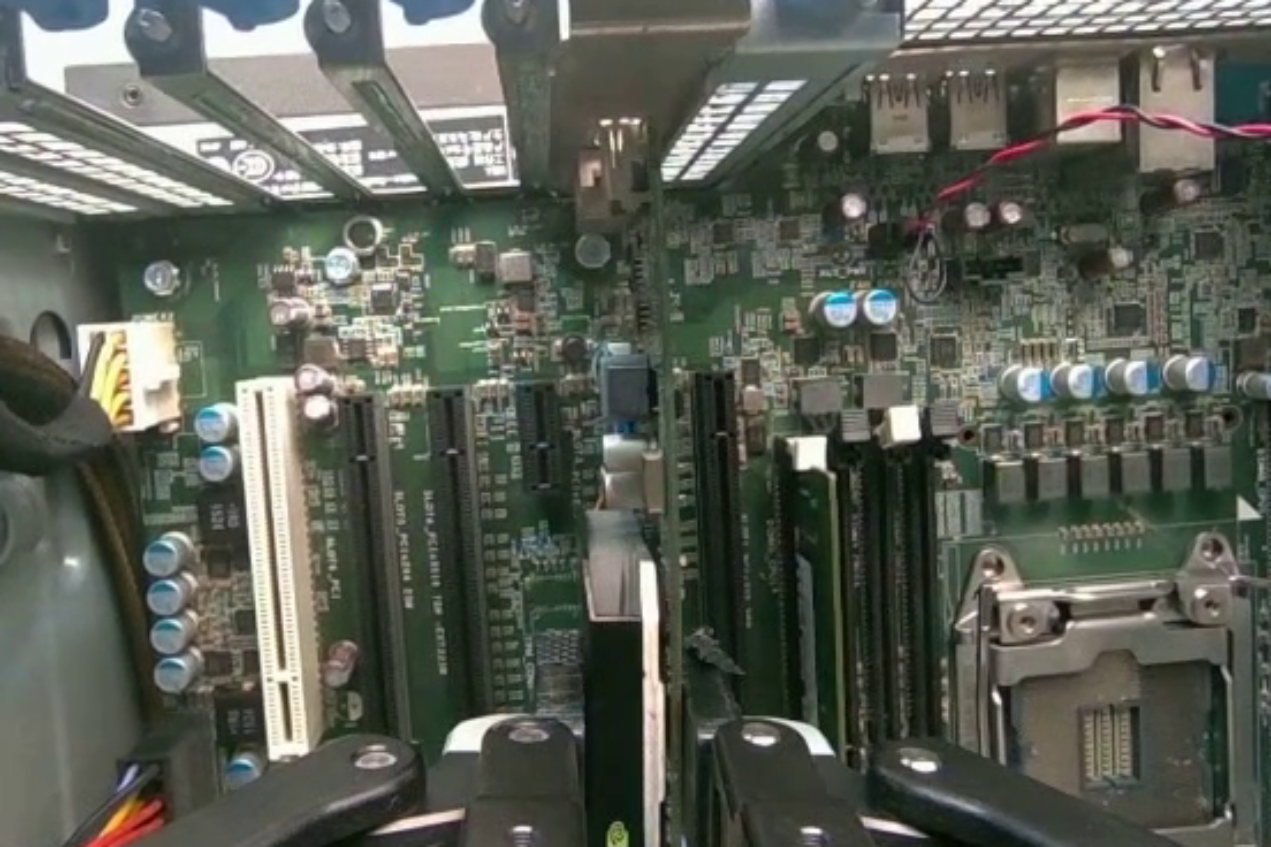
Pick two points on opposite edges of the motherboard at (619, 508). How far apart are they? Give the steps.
Actual span ≈ 27.2 cm
Endpoints: (150, 535), (1268, 472)
Span in pixels = √((1268 − 150)² + (535 − 472)²) = 1120 px
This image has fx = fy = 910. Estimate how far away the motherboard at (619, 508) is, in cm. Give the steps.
Distance from the camera = focal length × actual span / span in pixels = 910 × 27.2 / 1120 = 22.1 cm
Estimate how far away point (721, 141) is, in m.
0.160
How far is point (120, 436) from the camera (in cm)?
20.4
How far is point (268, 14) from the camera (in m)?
0.097
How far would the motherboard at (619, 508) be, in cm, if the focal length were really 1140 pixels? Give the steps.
Distance from the camera = focal length × actual span / span in pixels = 1140 × 27.2 / 1120 = 27.7 cm
